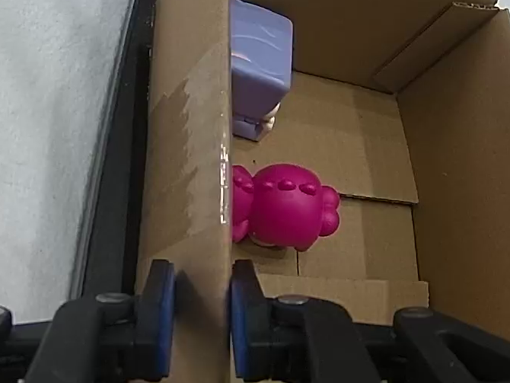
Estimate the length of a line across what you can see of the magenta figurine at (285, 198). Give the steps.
Physical span ~ 3.3 cm
Endpoints: (284, 246), (287, 164)
Span in the image = sqrt((287 - 284)**2 + (246 - 164)**2) = 82 px
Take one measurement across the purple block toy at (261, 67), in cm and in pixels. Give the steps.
Physical span ~ 6.0 cm
Endpoints: (261, 7), (261, 138)
Span in the image = 138 - 7 = 131 px
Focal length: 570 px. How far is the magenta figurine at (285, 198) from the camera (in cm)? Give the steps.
Distance = focal length * physical span / span in the image = 570 * 3.3 / 82 = 22.9 cm
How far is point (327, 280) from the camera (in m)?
0.247
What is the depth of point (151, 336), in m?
0.101
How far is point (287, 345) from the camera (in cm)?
9.7
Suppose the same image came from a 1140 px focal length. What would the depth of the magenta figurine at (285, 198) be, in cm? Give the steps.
Distance = focal length * physical span / span in the image = 1140 * 3.3 / 82 = 45.9 cm
